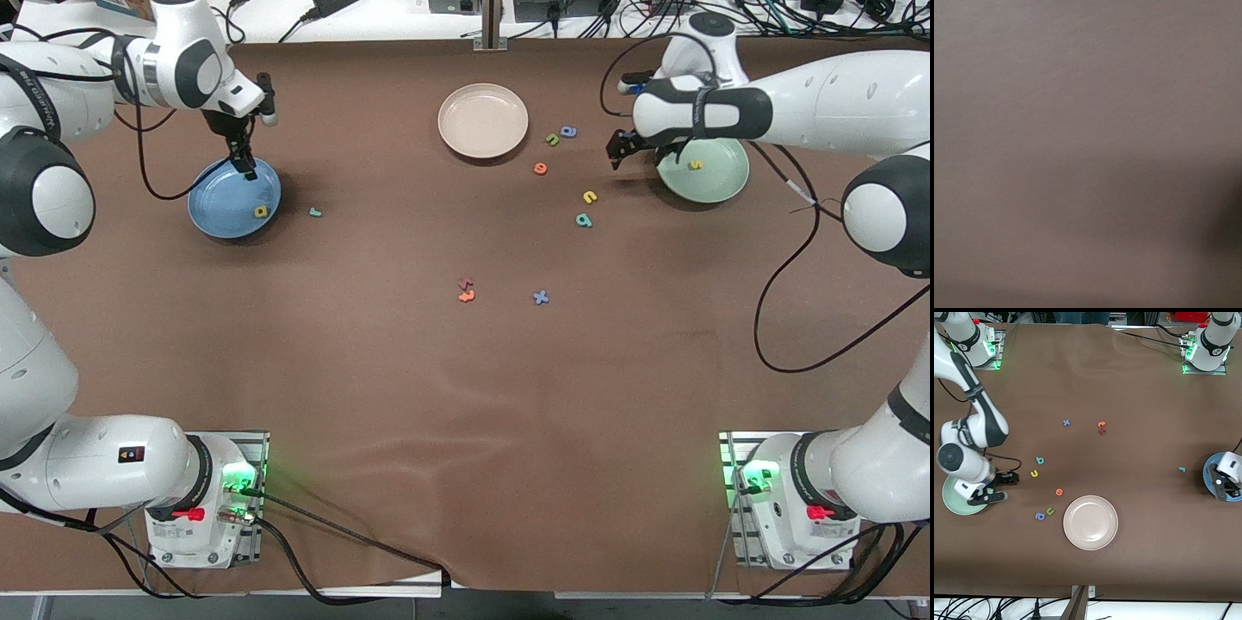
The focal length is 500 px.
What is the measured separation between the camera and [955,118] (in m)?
0.18

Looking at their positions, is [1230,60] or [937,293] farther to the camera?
[937,293]

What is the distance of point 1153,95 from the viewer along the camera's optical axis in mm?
175

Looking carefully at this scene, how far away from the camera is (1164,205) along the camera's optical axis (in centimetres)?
17.9

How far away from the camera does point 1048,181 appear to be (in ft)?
0.60

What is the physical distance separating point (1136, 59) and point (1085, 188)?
1.93 inches

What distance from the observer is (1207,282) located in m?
0.18

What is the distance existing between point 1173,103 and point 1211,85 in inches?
0.57

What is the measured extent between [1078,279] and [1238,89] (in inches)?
3.55

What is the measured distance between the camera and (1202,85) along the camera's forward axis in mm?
173

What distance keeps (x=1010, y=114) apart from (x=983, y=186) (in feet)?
0.10

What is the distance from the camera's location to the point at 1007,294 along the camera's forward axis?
0.623 ft

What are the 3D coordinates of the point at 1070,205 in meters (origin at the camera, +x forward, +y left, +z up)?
(0.183, 0.006, -0.019)

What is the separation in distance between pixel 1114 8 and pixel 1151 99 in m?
0.03

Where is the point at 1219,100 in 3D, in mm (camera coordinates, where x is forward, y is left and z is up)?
(172, -46, 18)

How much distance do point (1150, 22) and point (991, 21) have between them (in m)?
0.06

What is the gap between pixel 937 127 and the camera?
7.32 inches

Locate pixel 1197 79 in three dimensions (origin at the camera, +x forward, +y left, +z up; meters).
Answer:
(0.173, -0.038, 0.026)

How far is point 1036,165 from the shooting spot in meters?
0.18
